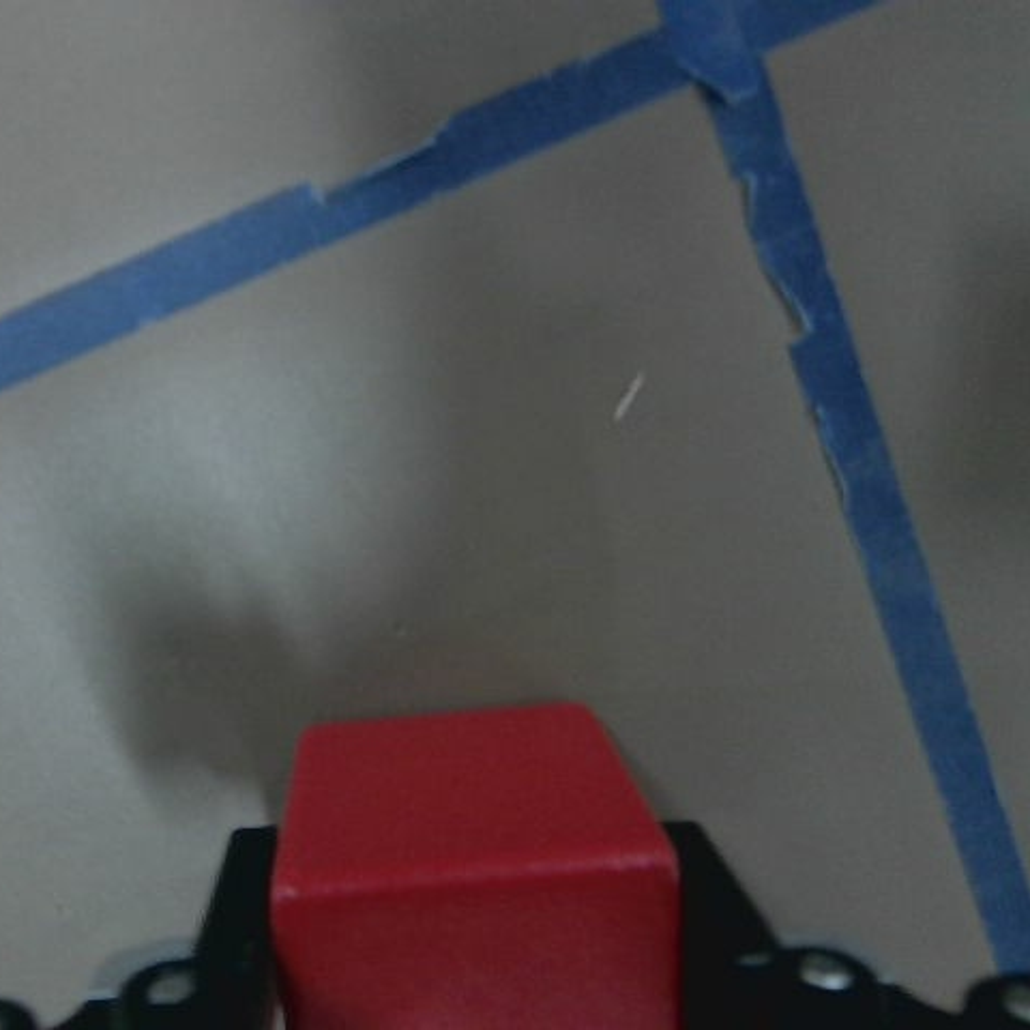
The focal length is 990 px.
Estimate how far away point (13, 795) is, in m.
0.168
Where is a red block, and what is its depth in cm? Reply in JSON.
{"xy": [477, 878], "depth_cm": 11.9}
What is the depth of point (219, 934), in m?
0.117
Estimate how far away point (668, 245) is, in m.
0.153
